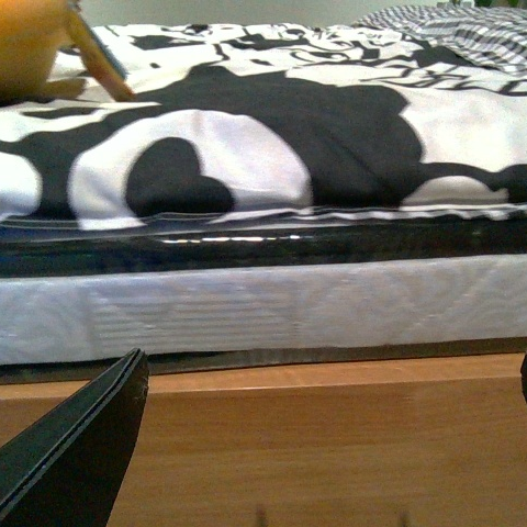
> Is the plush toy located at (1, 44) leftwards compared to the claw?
yes
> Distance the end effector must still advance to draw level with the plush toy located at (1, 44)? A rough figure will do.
0.26 metres
